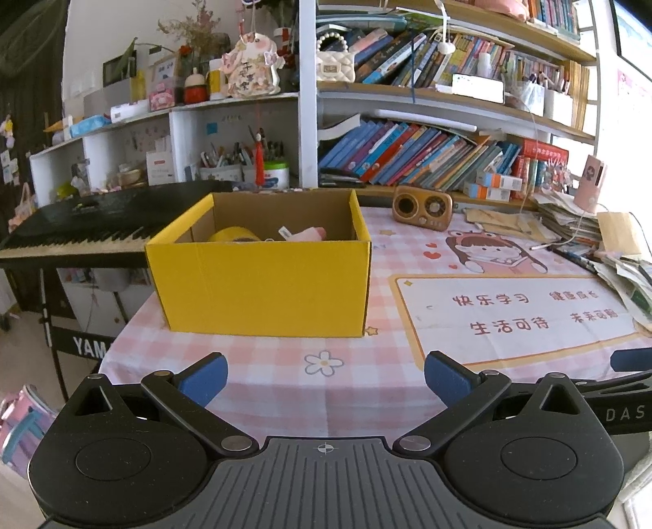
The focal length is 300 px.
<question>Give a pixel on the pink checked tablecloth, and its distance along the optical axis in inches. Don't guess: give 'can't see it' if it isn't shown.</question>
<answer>285,366, 11.8 inches</answer>
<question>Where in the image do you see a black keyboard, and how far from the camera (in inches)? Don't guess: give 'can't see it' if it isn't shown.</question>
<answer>82,228, 25.1 inches</answer>
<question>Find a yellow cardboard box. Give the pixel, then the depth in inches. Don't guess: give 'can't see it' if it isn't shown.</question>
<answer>261,281, 11.8 inches</answer>
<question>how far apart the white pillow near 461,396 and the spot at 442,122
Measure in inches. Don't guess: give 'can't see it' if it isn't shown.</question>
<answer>can't see it</answer>
